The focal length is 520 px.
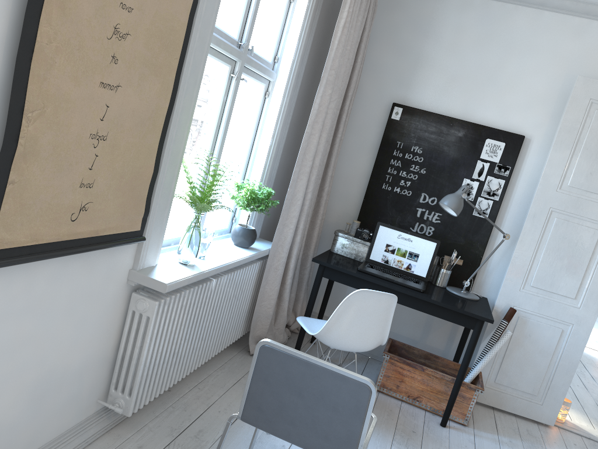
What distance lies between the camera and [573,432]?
3.73 meters

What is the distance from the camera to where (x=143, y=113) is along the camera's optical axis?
1.84m

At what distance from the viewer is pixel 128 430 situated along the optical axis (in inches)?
92.2

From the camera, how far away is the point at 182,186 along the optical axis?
8.57ft

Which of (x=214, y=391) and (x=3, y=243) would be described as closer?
(x=3, y=243)

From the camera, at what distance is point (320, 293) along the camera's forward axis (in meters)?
4.16

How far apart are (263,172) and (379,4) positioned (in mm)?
1637

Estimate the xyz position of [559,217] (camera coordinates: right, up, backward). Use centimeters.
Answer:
(176, 11, -349)

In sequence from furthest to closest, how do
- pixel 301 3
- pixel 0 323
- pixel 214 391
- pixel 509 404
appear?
pixel 509 404 → pixel 301 3 → pixel 214 391 → pixel 0 323

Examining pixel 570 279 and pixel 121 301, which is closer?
pixel 121 301

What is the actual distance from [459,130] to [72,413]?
300 cm

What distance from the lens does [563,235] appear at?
11.5 ft

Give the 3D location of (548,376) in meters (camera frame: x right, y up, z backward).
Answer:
(1.75, -1.00, -3.65)

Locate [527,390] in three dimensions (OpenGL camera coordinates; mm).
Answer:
(1620, -1106, -3669)

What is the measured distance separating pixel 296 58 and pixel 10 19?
2083 mm

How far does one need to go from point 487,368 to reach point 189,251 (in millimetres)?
2415

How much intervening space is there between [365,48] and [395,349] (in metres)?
2.18

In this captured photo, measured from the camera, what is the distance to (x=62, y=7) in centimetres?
136

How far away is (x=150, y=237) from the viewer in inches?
86.0

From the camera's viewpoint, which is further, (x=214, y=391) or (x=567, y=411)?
(x=567, y=411)

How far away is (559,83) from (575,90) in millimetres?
204

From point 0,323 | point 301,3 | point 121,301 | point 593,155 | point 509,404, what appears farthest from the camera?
point 509,404

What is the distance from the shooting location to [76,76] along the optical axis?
1487 millimetres
